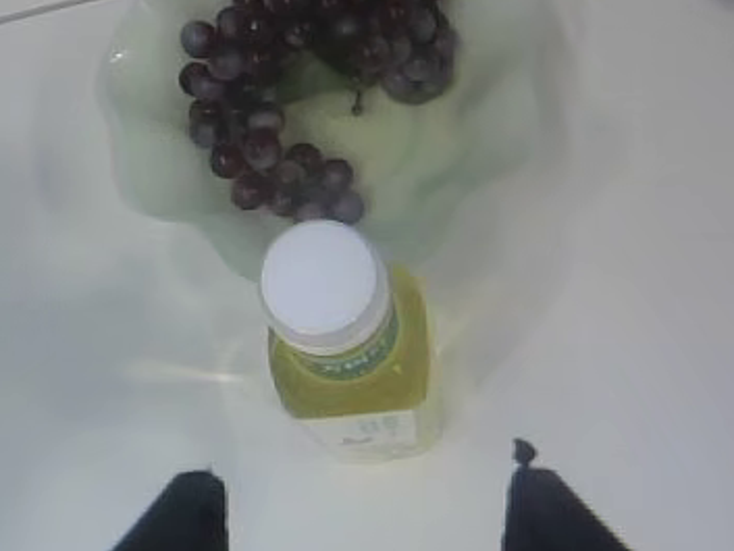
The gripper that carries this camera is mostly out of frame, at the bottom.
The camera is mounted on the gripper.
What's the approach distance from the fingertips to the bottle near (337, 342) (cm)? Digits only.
19.0
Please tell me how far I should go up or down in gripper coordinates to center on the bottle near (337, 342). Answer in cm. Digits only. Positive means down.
6.1
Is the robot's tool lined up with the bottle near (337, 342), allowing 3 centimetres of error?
No.
